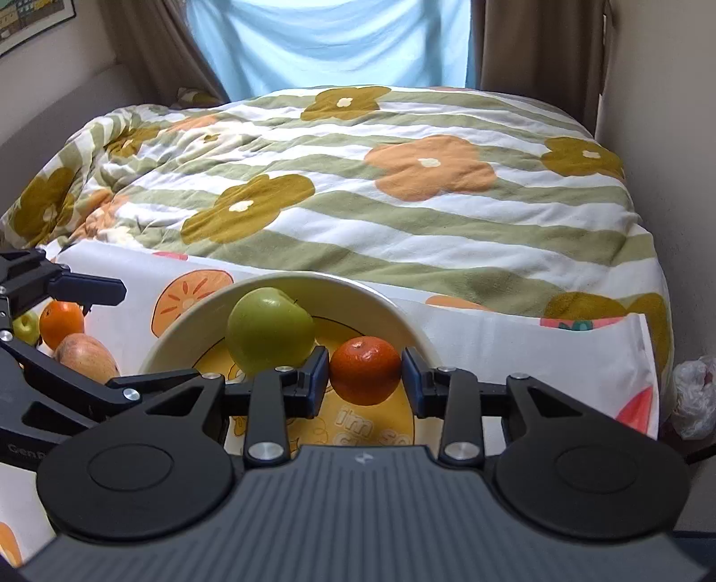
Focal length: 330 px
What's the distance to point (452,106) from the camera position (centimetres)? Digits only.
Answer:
86.0
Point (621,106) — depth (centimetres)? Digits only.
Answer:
72.5
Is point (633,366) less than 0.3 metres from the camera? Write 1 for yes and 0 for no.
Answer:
1
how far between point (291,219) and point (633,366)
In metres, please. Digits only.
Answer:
0.553
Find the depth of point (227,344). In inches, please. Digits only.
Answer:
7.6
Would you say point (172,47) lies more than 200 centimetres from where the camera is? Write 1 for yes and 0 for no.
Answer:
0
